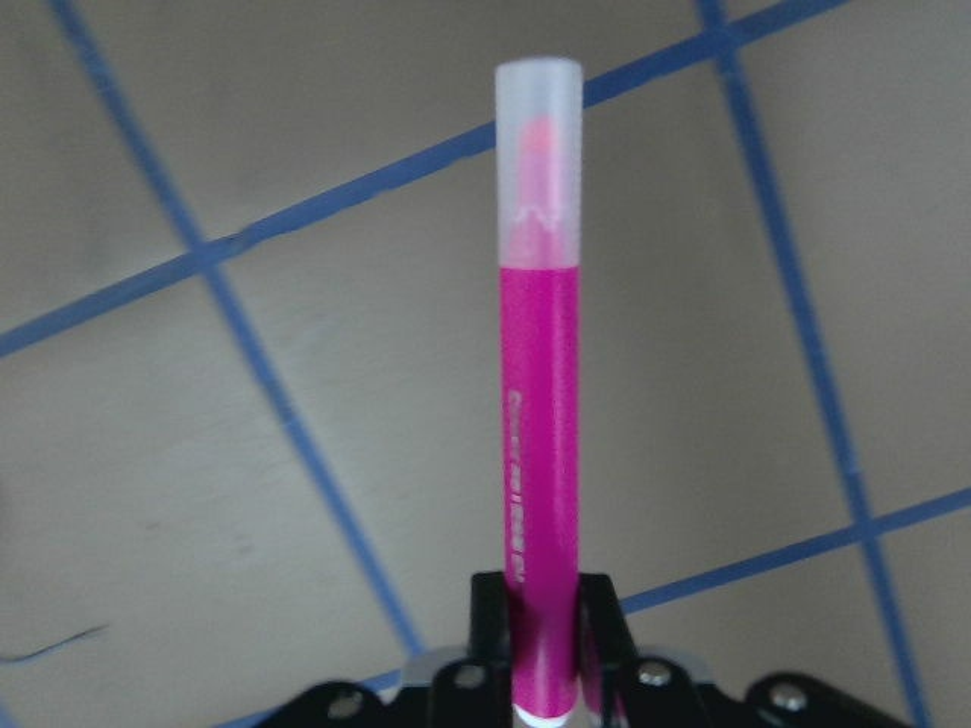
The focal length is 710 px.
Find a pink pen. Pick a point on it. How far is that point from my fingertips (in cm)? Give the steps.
Where the fingertips would meet: pixel (541, 619), depth ≈ 16.0 cm
Pink pen: pixel (537, 90), depth ≈ 12.3 cm
Forward = object depth - fingertip depth = 12.3 - 16.0 = -3.7 cm
Right of the fingertips ≈ -0.3 cm
Down from the fingertips ≈ -10.6 cm
Distance = √(forward² + right² + down²) = √((-3.7)² + (-0.3)² + (-10.6)²) = 11.2 cm
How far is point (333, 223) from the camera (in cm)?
30.7
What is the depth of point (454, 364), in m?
0.33
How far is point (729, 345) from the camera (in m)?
0.32
